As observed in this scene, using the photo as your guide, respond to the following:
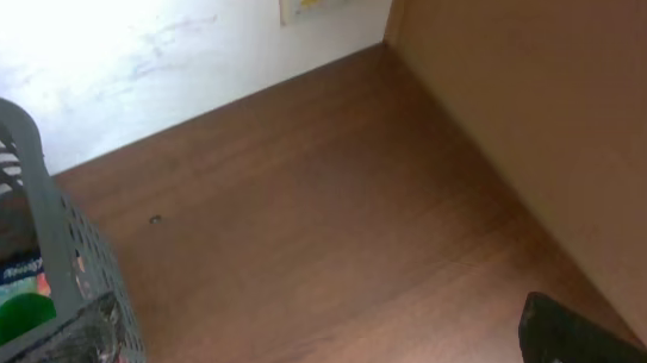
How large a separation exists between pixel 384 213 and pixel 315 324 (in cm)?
19.5

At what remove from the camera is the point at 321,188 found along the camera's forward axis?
621 mm

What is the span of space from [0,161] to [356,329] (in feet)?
1.515

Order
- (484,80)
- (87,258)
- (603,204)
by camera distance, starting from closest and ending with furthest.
(87,258) → (603,204) → (484,80)

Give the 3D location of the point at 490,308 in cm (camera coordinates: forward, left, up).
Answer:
(55.6, -23.9, -18.2)

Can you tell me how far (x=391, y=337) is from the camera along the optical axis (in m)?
0.532

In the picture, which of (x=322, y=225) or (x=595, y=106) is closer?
(x=595, y=106)

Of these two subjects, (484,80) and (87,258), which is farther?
(484,80)

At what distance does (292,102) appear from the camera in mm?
691

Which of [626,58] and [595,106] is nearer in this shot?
[626,58]

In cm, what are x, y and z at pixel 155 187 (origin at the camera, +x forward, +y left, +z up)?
(60.4, 26.2, -0.9)

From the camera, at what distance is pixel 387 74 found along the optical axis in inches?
28.92

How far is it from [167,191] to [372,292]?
347mm

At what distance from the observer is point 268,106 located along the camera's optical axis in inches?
26.89

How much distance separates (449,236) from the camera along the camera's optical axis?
0.599m

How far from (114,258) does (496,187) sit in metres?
0.591

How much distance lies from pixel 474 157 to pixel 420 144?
0.316 feet

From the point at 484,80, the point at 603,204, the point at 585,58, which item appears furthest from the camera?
the point at 484,80

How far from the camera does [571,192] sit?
0.545m

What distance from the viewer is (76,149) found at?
58.6 centimetres

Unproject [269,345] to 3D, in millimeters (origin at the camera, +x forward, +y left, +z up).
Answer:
(518, 71, -218)

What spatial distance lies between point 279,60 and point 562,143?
45.2 centimetres

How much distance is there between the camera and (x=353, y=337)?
52.9 centimetres
